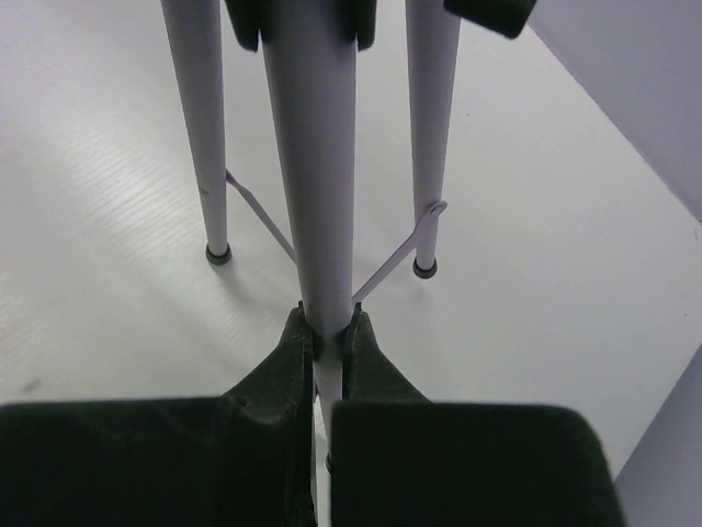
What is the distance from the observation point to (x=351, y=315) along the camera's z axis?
0.432 feet

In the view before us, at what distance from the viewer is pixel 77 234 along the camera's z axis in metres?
0.322

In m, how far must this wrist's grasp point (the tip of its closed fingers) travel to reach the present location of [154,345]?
0.223

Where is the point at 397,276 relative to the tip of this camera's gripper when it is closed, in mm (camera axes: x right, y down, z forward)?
(44, -11, 229)

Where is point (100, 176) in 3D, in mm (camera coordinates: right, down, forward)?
(-200, -71, 336)

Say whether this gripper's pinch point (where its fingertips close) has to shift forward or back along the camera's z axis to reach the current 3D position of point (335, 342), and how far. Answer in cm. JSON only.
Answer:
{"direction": "back", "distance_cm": 3.0}

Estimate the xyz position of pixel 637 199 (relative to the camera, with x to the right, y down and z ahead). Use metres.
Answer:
(0.315, -0.074, 0.473)

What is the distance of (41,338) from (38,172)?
127 millimetres

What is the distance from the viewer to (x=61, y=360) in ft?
0.982

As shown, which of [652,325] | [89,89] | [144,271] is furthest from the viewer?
[652,325]

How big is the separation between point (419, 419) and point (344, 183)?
0.218 ft

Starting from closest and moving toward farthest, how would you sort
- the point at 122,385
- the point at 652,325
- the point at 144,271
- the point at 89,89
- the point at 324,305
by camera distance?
the point at 324,305 < the point at 122,385 < the point at 144,271 < the point at 89,89 < the point at 652,325

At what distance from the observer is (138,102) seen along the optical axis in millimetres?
358

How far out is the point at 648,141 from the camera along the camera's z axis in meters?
0.503

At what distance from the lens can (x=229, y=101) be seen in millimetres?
380

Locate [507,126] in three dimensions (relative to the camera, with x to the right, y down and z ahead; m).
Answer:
(0.161, -0.146, 0.452)

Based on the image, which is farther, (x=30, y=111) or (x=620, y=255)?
(x=620, y=255)

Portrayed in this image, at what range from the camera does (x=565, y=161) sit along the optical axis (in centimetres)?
46.0

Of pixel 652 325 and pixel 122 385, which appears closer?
pixel 122 385

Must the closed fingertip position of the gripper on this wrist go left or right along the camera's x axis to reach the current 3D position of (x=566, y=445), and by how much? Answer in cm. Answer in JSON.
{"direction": "right", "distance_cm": 2.2}

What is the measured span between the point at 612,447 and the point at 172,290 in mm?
407

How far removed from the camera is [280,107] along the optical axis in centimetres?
7.8

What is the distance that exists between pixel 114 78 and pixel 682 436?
0.617 meters

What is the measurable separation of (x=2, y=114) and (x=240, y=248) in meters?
0.208

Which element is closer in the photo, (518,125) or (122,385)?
(122,385)

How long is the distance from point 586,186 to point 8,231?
1.728 ft

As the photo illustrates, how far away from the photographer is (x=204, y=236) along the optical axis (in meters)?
0.345
